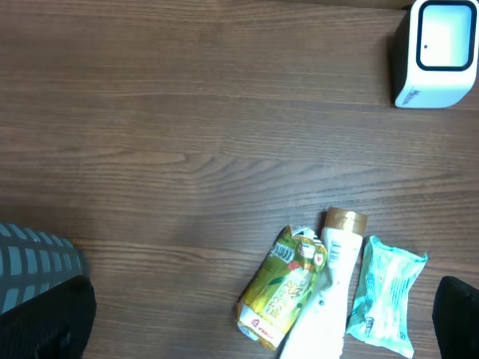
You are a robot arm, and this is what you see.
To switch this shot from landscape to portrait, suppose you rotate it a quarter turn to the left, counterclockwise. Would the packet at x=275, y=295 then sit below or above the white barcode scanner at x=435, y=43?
below

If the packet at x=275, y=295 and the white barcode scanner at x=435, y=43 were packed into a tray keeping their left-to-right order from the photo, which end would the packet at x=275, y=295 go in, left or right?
left

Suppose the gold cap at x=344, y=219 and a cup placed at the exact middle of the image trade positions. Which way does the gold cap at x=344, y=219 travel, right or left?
left

